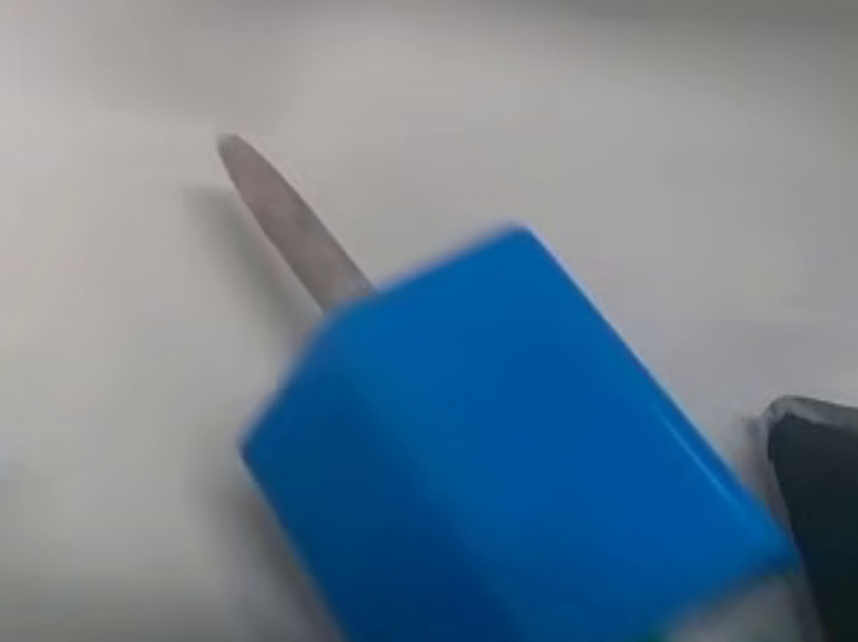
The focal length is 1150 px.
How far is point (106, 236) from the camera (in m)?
0.116
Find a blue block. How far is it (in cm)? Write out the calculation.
Pixel: (498, 501)
Edges: (317, 587), (655, 383)
Apparent size = sqrt((655 - 317)**2 + (587 - 383)**2) = 395 px
Actual size ~ 2.9 cm
Distance = focal length * actual size / apparent size = 1150 * 2.9 / 395 = 8.4 cm
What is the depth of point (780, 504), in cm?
10.0
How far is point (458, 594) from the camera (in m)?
0.078
